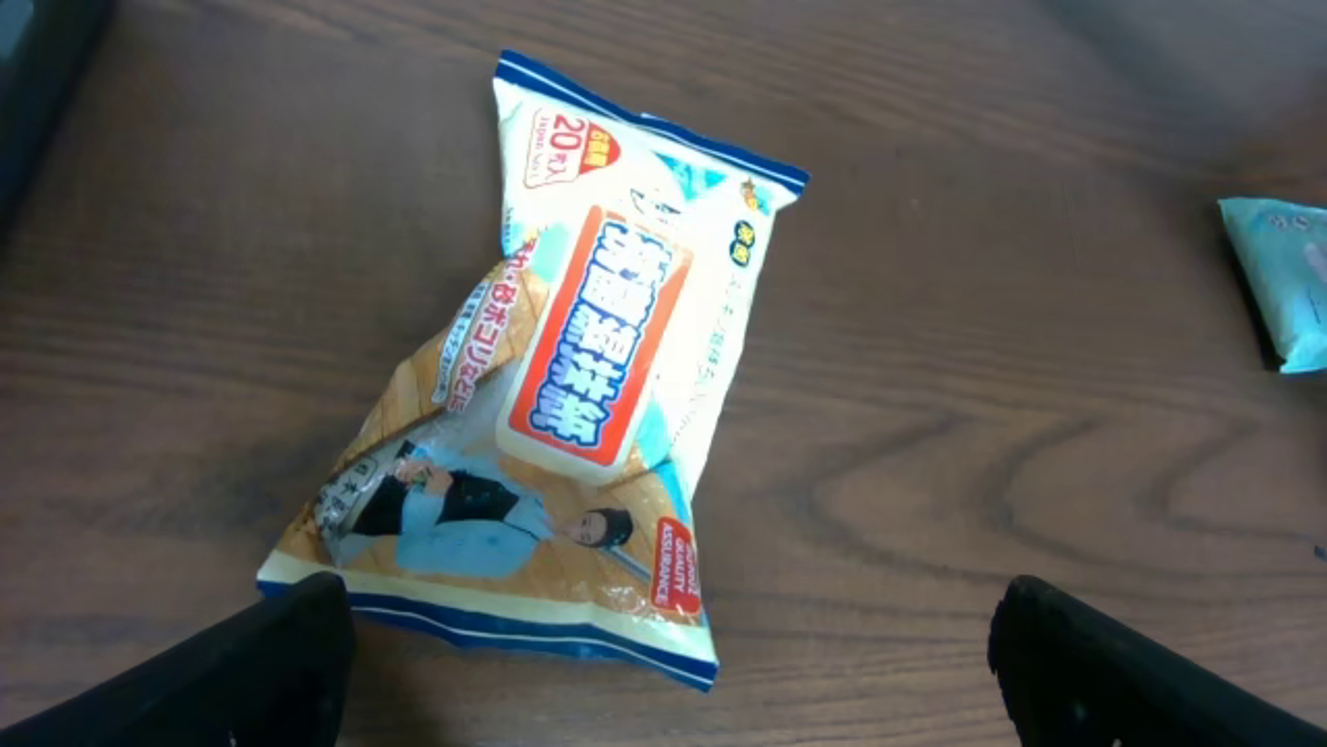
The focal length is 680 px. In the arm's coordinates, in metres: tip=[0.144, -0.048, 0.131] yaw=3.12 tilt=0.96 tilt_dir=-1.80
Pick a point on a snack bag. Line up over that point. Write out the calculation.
Snack bag: pixel (494, 521)
Going straight down, the gripper lands at: (537, 672)
Gap right in the picture ≈ -0.021 m
Gap up in the picture ≈ 0.040 m
Picture right, in the arm's axes = (cos(yaw), sin(yaw)) = (cos(3.12), sin(3.12)) = (-1.000, 0.022)
Picture up, in the arm's axes = (-sin(yaw), cos(yaw)) = (-0.022, -1.000)
Move = gap right · picture right + gap up · picture up = -0.021 · (-1.000, 0.022) + 0.040 · (-0.022, -1.000) = (0.020, -0.040) m
New position = tip + move = (0.144, -0.048) + (0.020, -0.040) = (0.164, -0.088) m
Distance to move = √(0.020² + (-0.040)²) = 0.045 m
Lined up to begin with (within 0.02 m)? 0.045 ≥ 0.02, so no
